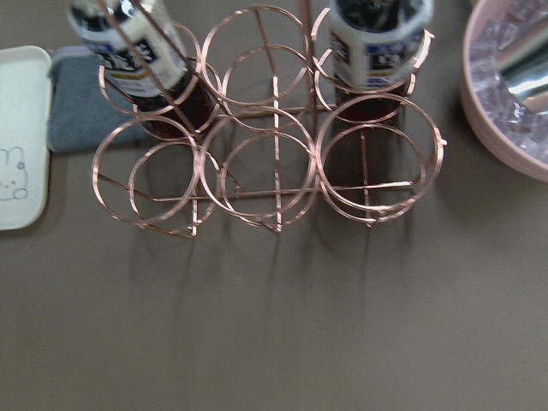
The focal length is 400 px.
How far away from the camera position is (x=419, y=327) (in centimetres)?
36.1

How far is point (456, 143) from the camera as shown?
15.17 inches

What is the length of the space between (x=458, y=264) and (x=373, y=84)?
0.621ft

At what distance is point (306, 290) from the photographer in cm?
38.3

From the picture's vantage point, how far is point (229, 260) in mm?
400

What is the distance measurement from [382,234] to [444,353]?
11.9 cm

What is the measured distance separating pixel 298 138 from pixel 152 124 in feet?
0.48

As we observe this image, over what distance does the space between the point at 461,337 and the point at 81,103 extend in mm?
457

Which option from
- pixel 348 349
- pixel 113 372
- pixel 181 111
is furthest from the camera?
pixel 113 372

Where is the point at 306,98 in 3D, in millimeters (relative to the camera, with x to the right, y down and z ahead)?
(34, -112, 419)

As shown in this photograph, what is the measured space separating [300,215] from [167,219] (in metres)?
0.14

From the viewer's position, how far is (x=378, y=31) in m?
0.24

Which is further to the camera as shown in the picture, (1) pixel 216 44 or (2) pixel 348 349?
(1) pixel 216 44

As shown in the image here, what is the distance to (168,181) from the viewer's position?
425mm

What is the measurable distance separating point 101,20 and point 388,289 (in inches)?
12.45

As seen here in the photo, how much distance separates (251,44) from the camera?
439 mm

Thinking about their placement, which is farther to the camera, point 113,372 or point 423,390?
point 113,372

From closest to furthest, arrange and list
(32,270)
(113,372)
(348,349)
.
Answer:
1. (348,349)
2. (113,372)
3. (32,270)

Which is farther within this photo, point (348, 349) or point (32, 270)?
point (32, 270)

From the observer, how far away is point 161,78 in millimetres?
297

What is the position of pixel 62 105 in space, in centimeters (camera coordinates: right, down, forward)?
(-23.8, -11.1, 44.4)

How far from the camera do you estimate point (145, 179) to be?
0.43 meters

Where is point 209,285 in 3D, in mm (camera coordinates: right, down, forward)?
(-66, 82, 399)
